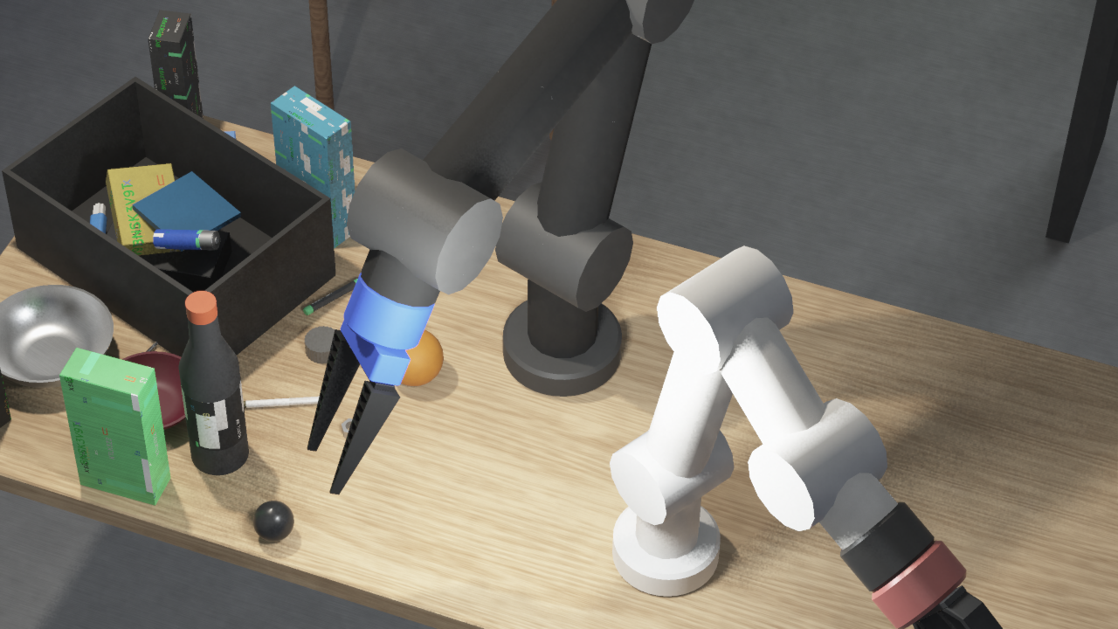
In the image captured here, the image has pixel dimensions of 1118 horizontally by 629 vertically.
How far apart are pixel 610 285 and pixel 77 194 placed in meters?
0.653

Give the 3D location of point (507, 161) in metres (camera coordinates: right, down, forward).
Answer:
(-0.047, -0.141, 2.390)

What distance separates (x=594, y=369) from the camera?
2.748 m

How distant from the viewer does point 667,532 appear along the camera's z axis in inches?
100.21

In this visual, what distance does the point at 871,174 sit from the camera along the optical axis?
13.476 feet

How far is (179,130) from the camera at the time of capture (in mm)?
2913

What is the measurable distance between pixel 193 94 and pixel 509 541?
2.255ft

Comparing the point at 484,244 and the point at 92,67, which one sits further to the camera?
the point at 92,67

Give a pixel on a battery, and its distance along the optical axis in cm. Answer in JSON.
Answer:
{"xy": [186, 239], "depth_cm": 276.5}

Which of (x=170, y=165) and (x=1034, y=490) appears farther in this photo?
(x=170, y=165)

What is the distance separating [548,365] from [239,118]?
1557 mm

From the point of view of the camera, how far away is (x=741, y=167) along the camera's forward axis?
4114mm

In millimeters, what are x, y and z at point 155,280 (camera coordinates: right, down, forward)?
(-423, -35, 2724)

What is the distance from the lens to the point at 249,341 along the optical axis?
2805 millimetres

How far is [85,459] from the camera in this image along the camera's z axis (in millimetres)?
2638

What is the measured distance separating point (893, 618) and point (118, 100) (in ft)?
3.774

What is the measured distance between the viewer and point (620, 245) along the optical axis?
266.6 cm
